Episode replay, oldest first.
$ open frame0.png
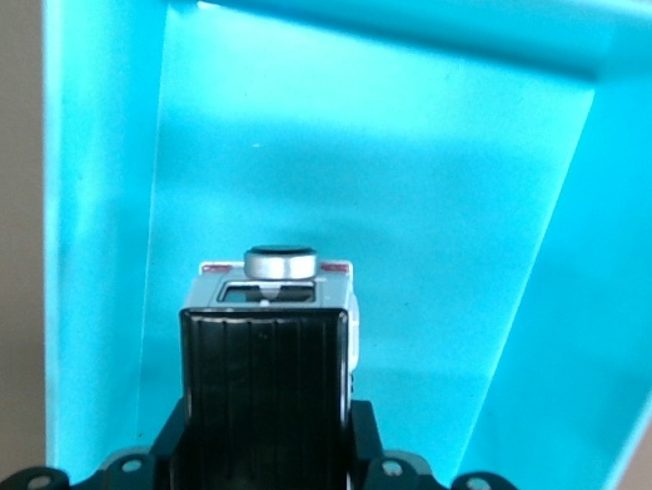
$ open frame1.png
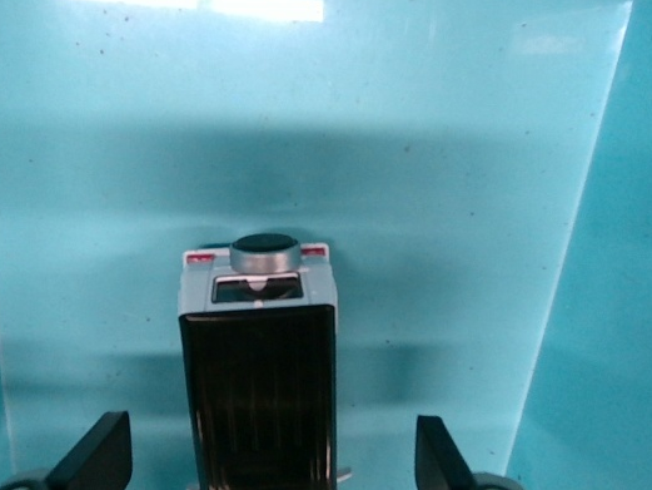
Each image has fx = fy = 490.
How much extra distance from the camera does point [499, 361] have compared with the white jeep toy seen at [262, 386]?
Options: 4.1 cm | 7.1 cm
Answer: 7.1 cm
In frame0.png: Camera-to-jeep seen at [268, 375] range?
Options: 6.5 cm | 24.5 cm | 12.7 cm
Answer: 12.7 cm
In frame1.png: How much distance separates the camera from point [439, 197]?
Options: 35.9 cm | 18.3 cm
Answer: 18.3 cm
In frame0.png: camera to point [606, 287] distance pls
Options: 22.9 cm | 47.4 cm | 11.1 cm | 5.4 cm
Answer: 22.9 cm
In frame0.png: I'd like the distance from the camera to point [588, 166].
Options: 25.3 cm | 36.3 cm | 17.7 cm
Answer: 25.3 cm
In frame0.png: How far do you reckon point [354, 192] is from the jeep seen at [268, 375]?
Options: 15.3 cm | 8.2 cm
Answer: 15.3 cm
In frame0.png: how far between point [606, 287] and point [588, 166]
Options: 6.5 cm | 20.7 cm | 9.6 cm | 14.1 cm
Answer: 6.5 cm
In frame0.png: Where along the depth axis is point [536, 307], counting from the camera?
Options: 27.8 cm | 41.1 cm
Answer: 27.8 cm
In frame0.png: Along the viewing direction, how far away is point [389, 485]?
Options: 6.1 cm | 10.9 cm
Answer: 10.9 cm
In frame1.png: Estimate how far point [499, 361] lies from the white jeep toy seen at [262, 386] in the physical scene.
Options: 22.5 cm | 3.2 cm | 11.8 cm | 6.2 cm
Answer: 11.8 cm
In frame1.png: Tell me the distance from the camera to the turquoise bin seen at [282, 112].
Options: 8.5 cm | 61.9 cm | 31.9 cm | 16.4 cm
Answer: 16.4 cm
